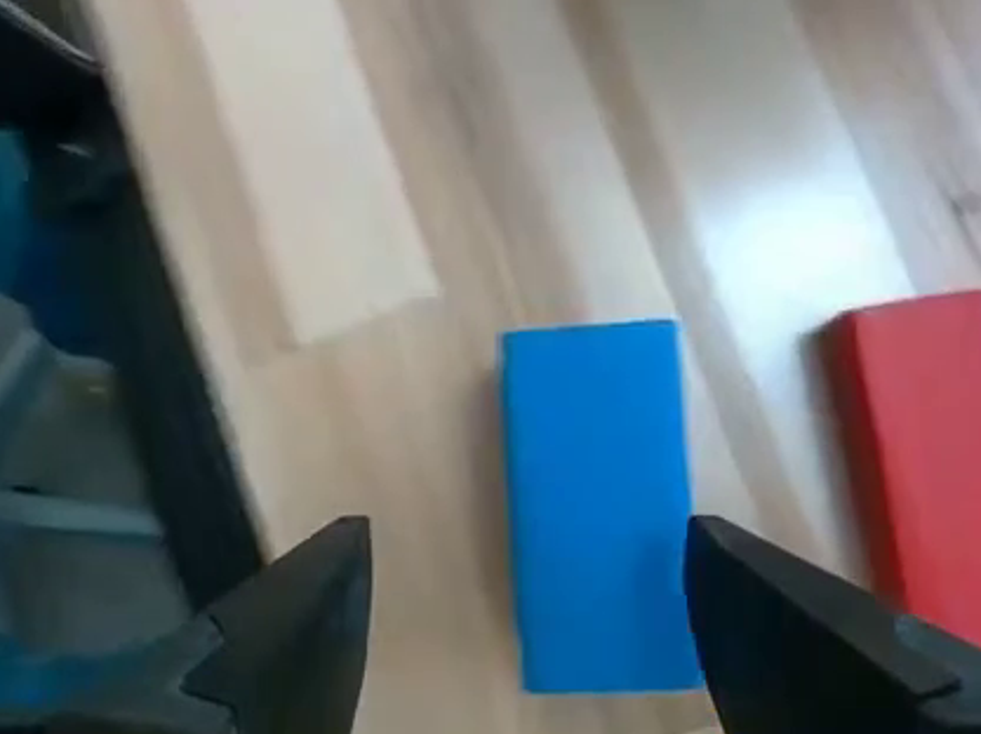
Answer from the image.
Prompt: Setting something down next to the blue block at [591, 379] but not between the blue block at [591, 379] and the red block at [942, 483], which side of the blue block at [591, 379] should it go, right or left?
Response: Left

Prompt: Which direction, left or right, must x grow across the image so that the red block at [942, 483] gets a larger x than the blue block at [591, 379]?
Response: Right

